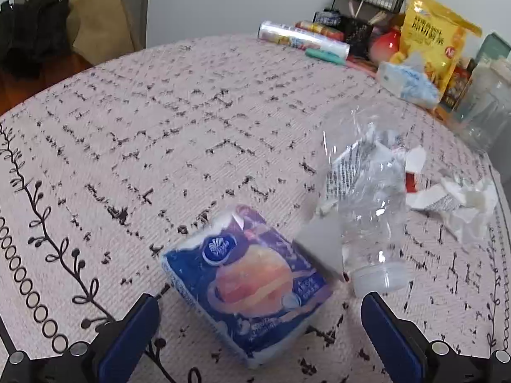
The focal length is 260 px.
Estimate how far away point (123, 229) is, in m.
0.138
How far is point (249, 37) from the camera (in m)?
0.477
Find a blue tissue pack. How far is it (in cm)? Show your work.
Pixel: (246, 283)
Endpoints: (202, 230), (300, 335)
Span in pixels = sqrt((300 - 202)**2 + (335 - 230)**2) = 144 px
Physical span ~ 7.0 cm
Depth = focal length * physical span / span in pixels = 260 * 7.0 / 144 = 12.6 cm
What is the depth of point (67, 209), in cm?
13.7
